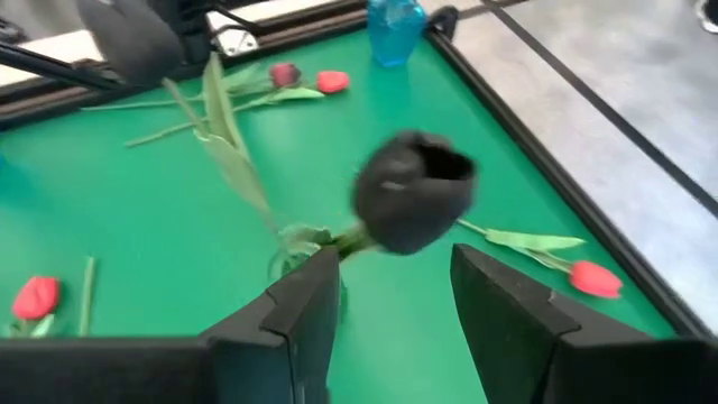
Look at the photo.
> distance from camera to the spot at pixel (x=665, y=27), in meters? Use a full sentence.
The z-distance from the camera to the spot at pixel (x=665, y=27) is 2.10 metres.
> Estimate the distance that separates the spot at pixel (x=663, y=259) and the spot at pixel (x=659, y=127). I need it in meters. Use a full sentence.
As the crow flies, the spot at pixel (x=663, y=259) to the spot at pixel (x=659, y=127) is 0.71 metres.
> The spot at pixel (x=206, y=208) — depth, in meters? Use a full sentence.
The camera's distance to the spot at pixel (x=206, y=208) comes out to 0.46 metres.
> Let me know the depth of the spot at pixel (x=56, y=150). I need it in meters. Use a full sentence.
The distance from the camera to the spot at pixel (x=56, y=150) is 0.50 metres.
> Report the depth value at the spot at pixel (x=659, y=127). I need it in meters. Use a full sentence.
In this image, the depth of the spot at pixel (x=659, y=127) is roughly 1.71 metres.
